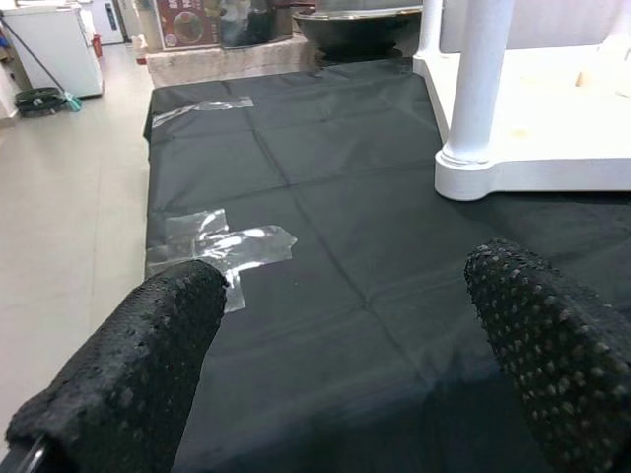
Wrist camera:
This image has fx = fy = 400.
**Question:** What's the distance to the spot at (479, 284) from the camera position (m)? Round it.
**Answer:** 0.09 m

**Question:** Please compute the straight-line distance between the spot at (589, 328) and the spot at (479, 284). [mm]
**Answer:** 31 mm

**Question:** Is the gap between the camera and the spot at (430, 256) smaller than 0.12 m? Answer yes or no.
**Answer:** No

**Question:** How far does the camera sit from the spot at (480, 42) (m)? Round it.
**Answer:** 0.32 m

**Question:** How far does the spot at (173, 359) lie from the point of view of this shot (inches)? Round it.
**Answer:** 3 in

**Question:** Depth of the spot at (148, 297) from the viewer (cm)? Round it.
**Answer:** 8 cm

